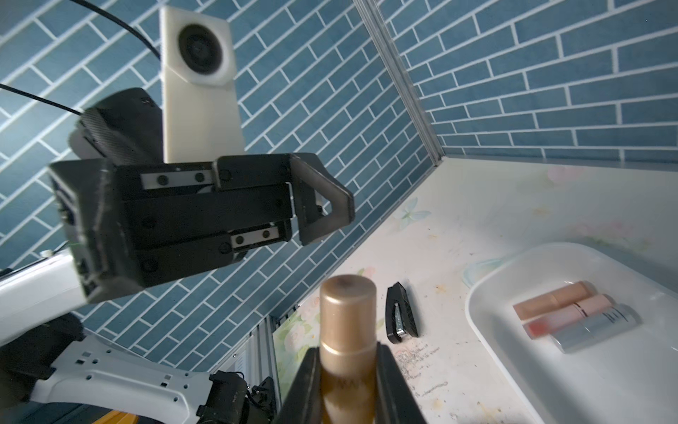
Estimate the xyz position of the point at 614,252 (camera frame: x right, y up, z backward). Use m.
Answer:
(0.372, -0.041, -0.324)

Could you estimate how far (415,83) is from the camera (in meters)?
0.67

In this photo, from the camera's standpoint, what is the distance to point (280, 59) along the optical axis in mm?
575

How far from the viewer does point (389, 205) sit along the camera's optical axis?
78.5 cm

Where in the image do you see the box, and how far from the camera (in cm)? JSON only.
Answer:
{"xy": [477, 293], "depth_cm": 34.2}

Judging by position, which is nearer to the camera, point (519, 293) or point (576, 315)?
point (576, 315)

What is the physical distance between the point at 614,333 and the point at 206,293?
2.519ft

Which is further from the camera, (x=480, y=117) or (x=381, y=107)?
(x=381, y=107)

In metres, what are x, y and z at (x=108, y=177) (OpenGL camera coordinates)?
(-0.107, 0.018, -0.109)

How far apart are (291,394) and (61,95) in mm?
701

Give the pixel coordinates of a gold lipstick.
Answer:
(348, 322)

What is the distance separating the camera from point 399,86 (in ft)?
2.26

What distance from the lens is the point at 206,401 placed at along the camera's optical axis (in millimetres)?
366

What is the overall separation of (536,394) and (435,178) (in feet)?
1.70

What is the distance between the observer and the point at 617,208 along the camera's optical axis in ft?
1.18

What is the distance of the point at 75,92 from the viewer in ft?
1.51

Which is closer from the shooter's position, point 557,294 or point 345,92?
point 557,294

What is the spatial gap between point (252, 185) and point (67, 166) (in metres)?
0.08

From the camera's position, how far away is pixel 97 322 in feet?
1.84
